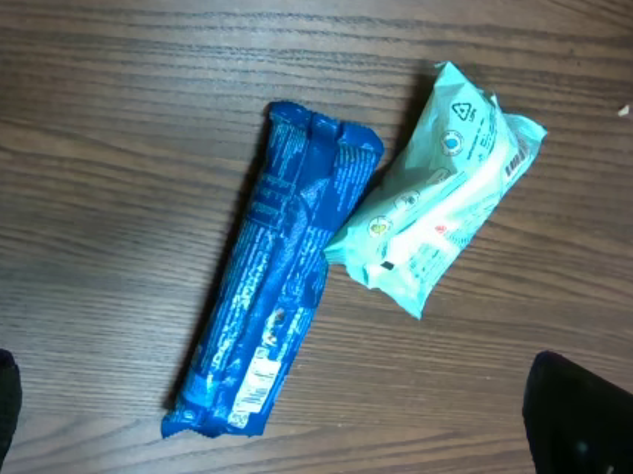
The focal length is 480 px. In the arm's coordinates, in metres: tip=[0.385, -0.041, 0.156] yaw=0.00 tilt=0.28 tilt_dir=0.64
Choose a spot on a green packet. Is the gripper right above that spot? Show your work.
Green packet: at (403, 238)
Spot straight below the gripper: (192, 185)
Gap right in the image: about 0.104 m
Gap up in the image: about -0.025 m
Image right, in the arm's axes = (cos(yaw), sin(yaw)) = (cos(0.00), sin(0.00)) = (1.000, 0.000)
Image up, in the arm's axes = (-sin(yaw), cos(yaw)) = (0.000, 1.000)
Move = gap right * image right + gap up * image up = 0.104 * (1.000, 0.000) + (-0.025) * (0.000, 1.000) = (0.104, -0.025) m
Goal = tip + move = (0.385, -0.041) + (0.104, -0.025) = (0.489, -0.066) m
Length of the move = sqrt(0.104^2 + (-0.025)^2) = 0.107 m
Lined up (within 0.02 m)? 0.107 >= 0.02, so no
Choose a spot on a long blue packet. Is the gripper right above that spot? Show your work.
Long blue packet: at (324, 149)
Spot straight below the gripper: (192, 185)
Gap right in the image: about 0.063 m
Gap up in the image: about 0.020 m
Image right, in the arm's axes = (cos(yaw), sin(yaw)) = (cos(0.00), sin(0.00)) = (1.000, 0.000)
Image up, in the arm's axes = (-sin(yaw), cos(yaw)) = (0.000, 1.000)
Move = gap right * image right + gap up * image up = 0.063 * (1.000, 0.000) + 0.020 * (0.000, 1.000) = (0.063, 0.020) m
Goal = tip + move = (0.385, -0.041) + (0.063, 0.020) = (0.448, -0.021) m
Length of the move = sqrt(0.063^2 + 0.020^2) = 0.066 m
Lined up (within 0.02 m)? 0.066 >= 0.02, so no
